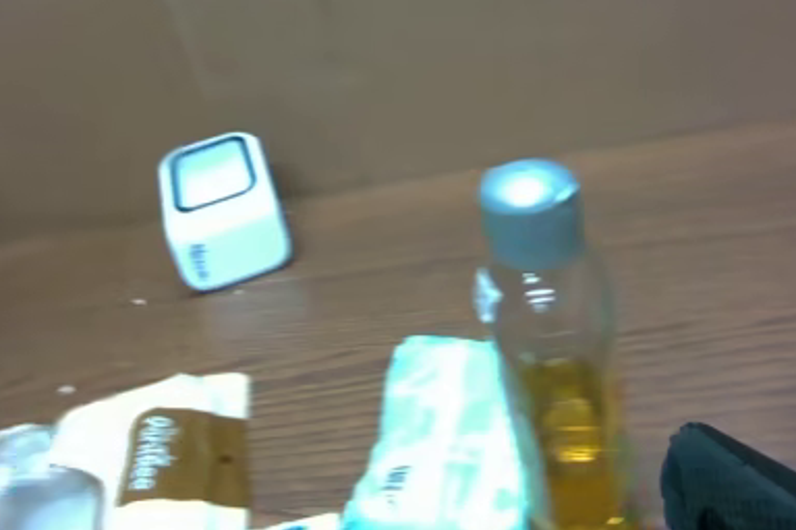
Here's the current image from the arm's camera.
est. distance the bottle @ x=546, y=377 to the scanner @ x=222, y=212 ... 14.1 in.
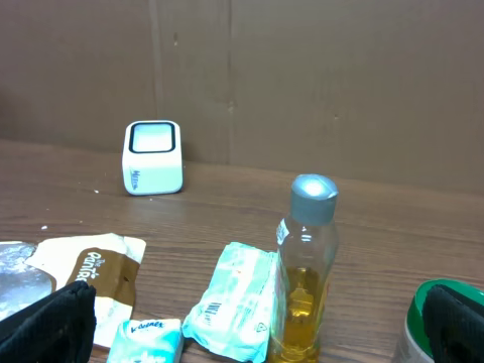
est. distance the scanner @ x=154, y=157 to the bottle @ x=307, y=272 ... 14.3 in.
